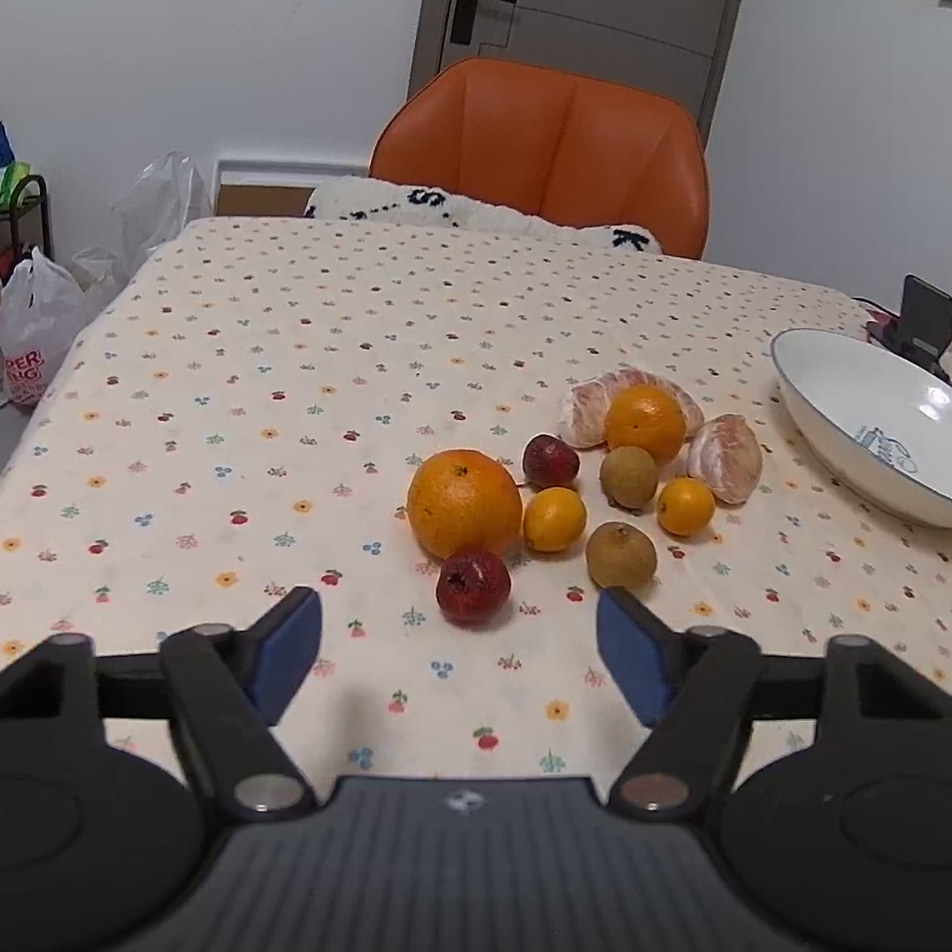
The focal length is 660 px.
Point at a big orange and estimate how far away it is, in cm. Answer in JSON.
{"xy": [461, 501], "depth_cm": 22.3}
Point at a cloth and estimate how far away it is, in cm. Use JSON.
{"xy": [353, 197], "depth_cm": 81.9}
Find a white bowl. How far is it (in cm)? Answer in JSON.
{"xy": [894, 433], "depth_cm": 38.2}
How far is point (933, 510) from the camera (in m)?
0.271
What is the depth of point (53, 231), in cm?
154.3
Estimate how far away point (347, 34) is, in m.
1.425
